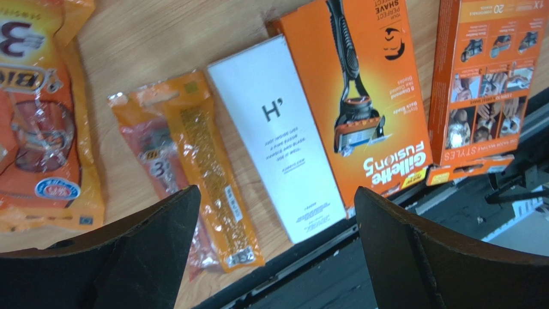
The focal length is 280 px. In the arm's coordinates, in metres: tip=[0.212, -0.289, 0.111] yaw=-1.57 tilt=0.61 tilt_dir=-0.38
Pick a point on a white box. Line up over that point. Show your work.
White box: at (277, 138)
Going straight down, the gripper lands at: (255, 155)
Gap right in the picture: about 0.017 m
Gap up in the picture: about 0.012 m
Picture right, in the arm's axes = (cos(yaw), sin(yaw)) = (cos(-1.57), sin(-1.57)) = (0.001, -1.000)
Picture up, in the arm's axes = (-sin(yaw), cos(yaw)) = (1.000, 0.001)
Move = gap right * picture right + gap up * picture up = 0.017 * (0.001, -1.000) + 0.012 * (1.000, 0.001) = (0.012, -0.017) m
New position = tip + move = (0.212, -0.289) + (0.012, -0.017) = (0.224, -0.306) m
Length of the move = sqrt(0.012^2 + (-0.017)^2) = 0.021 m
Lined up before the move (within 0.02 m)? 0.021 >= 0.02, so no
